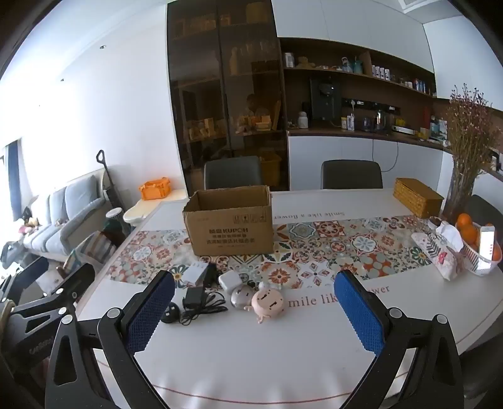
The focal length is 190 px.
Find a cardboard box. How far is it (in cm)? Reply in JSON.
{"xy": [226, 222], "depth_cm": 48.6}
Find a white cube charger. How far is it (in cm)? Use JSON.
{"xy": [229, 280], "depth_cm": 42.3}
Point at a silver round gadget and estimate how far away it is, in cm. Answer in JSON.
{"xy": [241, 296], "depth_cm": 38.5}
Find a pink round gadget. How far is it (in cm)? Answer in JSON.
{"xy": [266, 301], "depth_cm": 35.9}
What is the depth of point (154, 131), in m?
1.63
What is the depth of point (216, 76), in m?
1.11
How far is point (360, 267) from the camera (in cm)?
44.7
